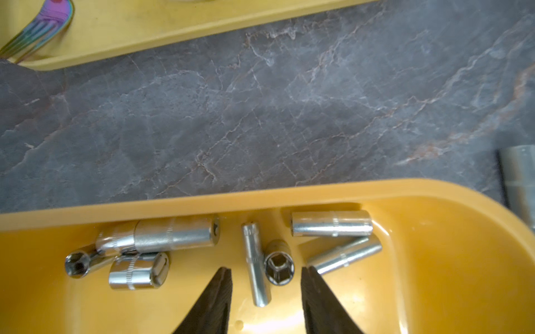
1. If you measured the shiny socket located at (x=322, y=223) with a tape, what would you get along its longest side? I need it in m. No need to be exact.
0.05
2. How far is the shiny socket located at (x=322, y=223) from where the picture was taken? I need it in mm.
112
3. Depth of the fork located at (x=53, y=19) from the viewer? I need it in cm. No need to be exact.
13
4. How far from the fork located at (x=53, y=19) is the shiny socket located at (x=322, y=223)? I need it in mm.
228
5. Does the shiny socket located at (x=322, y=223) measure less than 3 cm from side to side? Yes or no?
yes
